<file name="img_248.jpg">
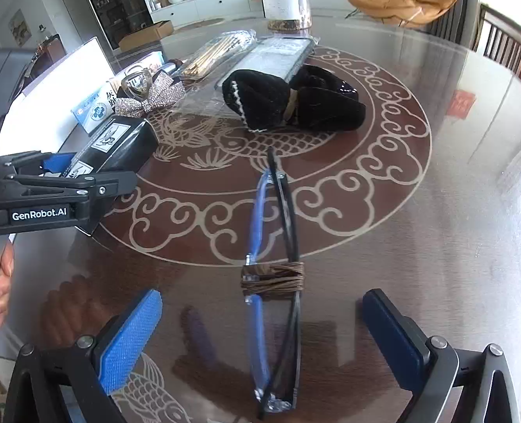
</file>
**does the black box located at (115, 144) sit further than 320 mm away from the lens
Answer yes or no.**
no

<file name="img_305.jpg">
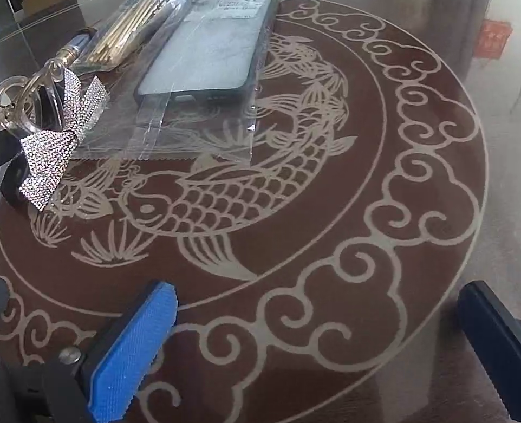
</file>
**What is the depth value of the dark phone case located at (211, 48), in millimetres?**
around 194 mm

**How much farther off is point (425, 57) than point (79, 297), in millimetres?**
around 57 mm

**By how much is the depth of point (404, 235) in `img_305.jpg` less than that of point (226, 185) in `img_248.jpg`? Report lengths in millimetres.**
41 mm

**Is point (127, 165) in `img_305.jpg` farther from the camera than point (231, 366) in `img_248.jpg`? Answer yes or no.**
yes

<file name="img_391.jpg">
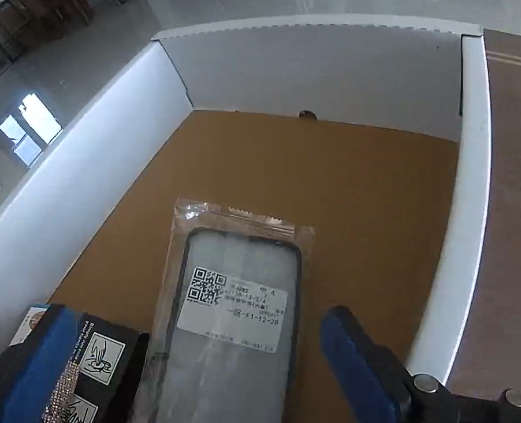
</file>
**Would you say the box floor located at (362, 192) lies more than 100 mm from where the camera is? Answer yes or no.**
yes

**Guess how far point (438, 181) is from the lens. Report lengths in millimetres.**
around 238 mm

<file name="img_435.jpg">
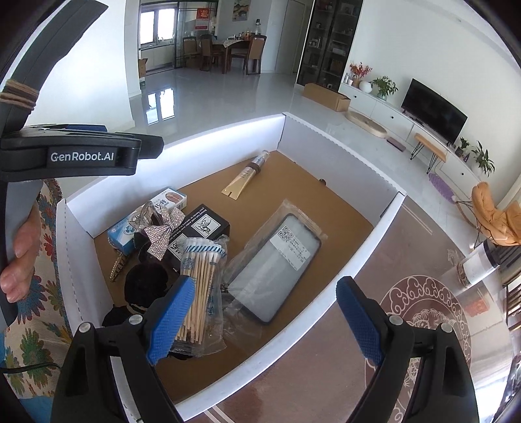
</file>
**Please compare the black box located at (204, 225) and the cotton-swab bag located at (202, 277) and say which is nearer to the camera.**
the cotton-swab bag

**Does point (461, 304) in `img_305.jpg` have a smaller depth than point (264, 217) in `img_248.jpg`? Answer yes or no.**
yes

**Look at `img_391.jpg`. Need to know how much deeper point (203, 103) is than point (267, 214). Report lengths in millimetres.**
around 99 mm

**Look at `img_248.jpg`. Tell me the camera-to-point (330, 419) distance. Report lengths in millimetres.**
around 83 mm

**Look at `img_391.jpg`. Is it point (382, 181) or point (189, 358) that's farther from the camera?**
point (382, 181)

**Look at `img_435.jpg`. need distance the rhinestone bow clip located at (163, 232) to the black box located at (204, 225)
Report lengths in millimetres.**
around 63 mm

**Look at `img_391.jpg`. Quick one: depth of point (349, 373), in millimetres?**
around 91 mm

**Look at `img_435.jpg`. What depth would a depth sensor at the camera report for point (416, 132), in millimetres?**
around 1815 mm

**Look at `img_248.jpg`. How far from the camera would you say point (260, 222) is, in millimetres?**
around 145 mm

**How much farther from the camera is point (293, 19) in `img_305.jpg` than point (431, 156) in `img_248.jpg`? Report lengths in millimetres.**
72 mm

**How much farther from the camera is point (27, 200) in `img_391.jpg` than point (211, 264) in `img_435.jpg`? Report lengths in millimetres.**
41 mm

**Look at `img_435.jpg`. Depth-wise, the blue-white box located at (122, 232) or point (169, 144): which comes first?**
the blue-white box located at (122, 232)

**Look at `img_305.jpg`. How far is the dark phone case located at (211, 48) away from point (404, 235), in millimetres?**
around 161 mm

